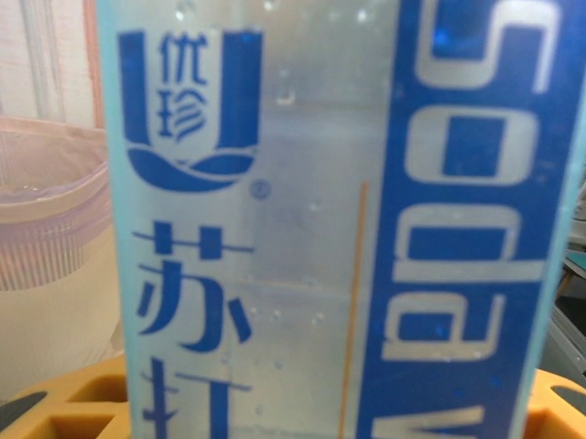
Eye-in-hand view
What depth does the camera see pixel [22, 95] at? That's 67.4 centimeters.
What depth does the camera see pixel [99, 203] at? That's 37.4 centimeters.
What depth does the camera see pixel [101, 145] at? That's 49.0 centimeters.
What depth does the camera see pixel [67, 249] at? That's 36.0 centimeters.
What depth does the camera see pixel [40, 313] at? That's 37.5 centimeters.
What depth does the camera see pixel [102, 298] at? That's 46.6 centimeters.
